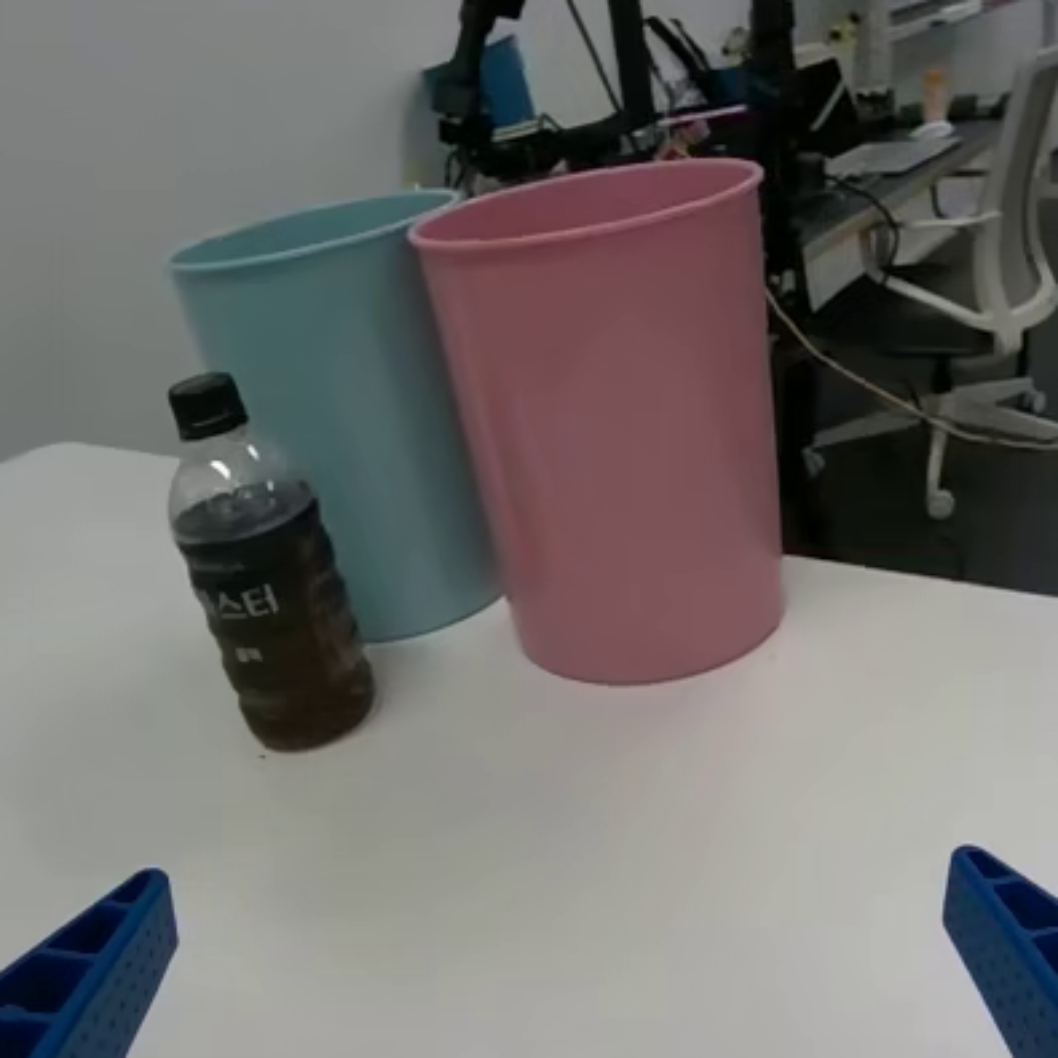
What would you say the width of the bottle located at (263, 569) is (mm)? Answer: Looks like 63 millimetres.
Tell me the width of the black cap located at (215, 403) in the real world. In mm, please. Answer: Probably around 29 millimetres.
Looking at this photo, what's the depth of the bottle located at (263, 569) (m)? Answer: The camera is 0.474 metres from the bottle located at (263, 569).
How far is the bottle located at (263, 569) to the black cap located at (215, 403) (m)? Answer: It's about 0.076 metres.
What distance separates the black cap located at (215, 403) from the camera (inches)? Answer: Roughly 18.0 inches.
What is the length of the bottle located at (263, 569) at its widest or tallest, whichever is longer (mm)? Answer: About 185 millimetres.
